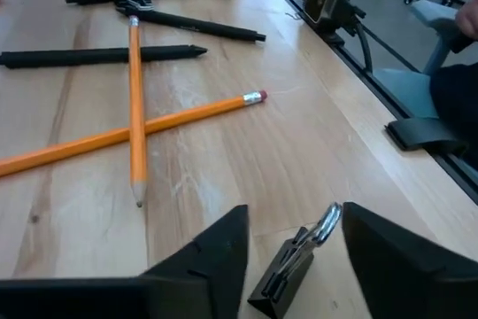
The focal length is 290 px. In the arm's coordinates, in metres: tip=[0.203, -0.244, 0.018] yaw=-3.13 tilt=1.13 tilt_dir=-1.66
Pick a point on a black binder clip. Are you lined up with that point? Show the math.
Black binder clip: at (293, 265)
Going straight down, the gripper lands at: (276, 248)
Offset right in the picture ≈ 0.005 m
Offset up in the picture ≈ -0.012 m
Picture right, in the arm's axes = (cos(yaw), sin(yaw)) = (cos(-3.13), sin(-3.13)) = (-1.000, -0.012)
Picture up, in the arm's axes = (-sin(yaw), cos(yaw)) = (0.012, -1.000)
Move = offset right × picture right + offset up × picture up = 0.005 × (-1.000, -0.012) + (-0.012) × (0.012, -1.000) = (-0.005, 0.012) m
Goal = tip + move = (0.203, -0.244) + (-0.005, 0.012) = (0.198, -0.232) m
Length of the move = √((-0.005)² + 0.012²) = 0.013 m
Lined up (within 0.02 m)? 0.013 < 0.02, so yes
